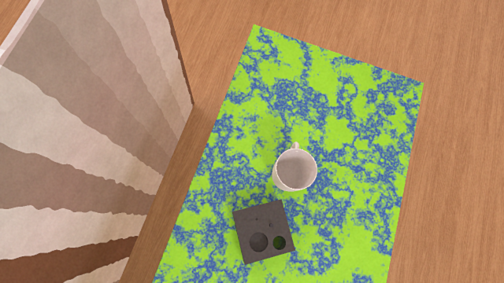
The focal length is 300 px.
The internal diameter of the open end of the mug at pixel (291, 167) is 95 millimeters.
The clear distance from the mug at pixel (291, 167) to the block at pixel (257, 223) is 24 millimeters.
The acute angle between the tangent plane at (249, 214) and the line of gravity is 90 deg.
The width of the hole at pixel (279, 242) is 32 millimeters.
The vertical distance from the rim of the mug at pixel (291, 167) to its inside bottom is 108 millimeters.
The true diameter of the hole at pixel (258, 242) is 45 millimeters.
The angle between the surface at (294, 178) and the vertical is 90 deg.
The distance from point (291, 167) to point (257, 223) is 183 millimeters.
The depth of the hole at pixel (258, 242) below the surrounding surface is 24 millimeters.
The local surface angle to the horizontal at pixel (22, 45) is 90 deg.
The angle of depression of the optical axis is 74 deg.
